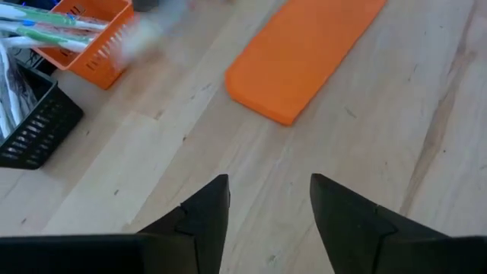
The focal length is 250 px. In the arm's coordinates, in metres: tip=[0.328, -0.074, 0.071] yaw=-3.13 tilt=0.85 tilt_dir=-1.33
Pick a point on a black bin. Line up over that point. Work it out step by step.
Black bin: pixel (27, 148)
Where the gripper would land: (287, 215)
Offset right in the picture ≈ -0.273 m
Offset up in the picture ≈ 0.079 m
Picture right, in the arm's axes = (cos(yaw), sin(yaw)) = (cos(-3.13), sin(-3.13)) = (-1.000, -0.012)
Picture up, in the arm's axes = (-sin(yaw), cos(yaw)) = (0.012, -1.000)
Move = offset right × picture right + offset up × picture up = -0.273 × (-1.000, -0.012) + 0.079 × (0.012, -1.000) = (0.274, -0.076) m
Goal = tip + move = (0.328, -0.074) + (0.274, -0.076) = (0.602, -0.150) m
Length of the move = √(0.274² + (-0.076)²) = 0.284 m
Already lined up (within 0.02 m)? 0.284 ≥ 0.02, so no
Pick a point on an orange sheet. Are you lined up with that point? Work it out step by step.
Orange sheet: pixel (281, 69)
Where the gripper would land: (287, 215)
Offset right in the picture ≈ 0.006 m, ignoring height (the point only appears left of the landing spot because of the viewpoint)
Offset up in the picture ≈ 0.137 m
Picture right, in the arm's axes = (cos(yaw), sin(yaw)) = (cos(-3.13), sin(-3.13)) = (-1.000, -0.012)
Picture up, in the arm's axes = (-sin(yaw), cos(yaw)) = (0.012, -1.000)
Move = offset right × picture right + offset up × picture up = 0.006 × (-1.000, -0.012) + 0.137 × (0.012, -1.000) = (-0.004, -0.137) m
Goal = tip + move = (0.328, -0.074) + (-0.004, -0.137) = (0.324, -0.211) m
Length of the move = √((-0.004)² + (-0.137)²) = 0.137 m
Lined up (within 0.02 m)? 0.137 ≥ 0.02, so no
